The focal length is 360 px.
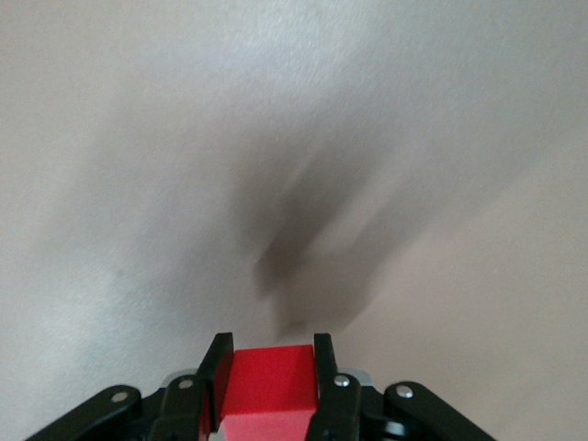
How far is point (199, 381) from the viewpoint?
4.64 inches

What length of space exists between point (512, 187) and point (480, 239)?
0.03 metres

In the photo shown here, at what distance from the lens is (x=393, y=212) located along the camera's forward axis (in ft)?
0.57

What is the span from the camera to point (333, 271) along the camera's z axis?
7.15 inches

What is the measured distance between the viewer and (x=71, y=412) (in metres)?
0.10

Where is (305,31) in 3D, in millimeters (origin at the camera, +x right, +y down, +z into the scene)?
(4, -78, 146)

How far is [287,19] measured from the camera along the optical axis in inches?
5.67

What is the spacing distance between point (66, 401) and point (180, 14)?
0.680ft

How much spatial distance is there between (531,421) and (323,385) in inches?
7.56

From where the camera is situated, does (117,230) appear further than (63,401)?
No

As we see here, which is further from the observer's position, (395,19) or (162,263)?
(162,263)

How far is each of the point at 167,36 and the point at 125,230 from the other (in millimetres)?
88

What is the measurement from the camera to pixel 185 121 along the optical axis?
154mm

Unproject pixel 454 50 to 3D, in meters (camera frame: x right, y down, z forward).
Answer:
(0.068, -0.074, 0.152)

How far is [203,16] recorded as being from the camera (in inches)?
5.57

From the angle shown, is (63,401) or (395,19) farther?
(63,401)

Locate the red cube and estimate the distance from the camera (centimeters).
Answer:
(269, 382), 13.6 centimeters

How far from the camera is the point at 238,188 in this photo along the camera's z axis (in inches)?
6.48
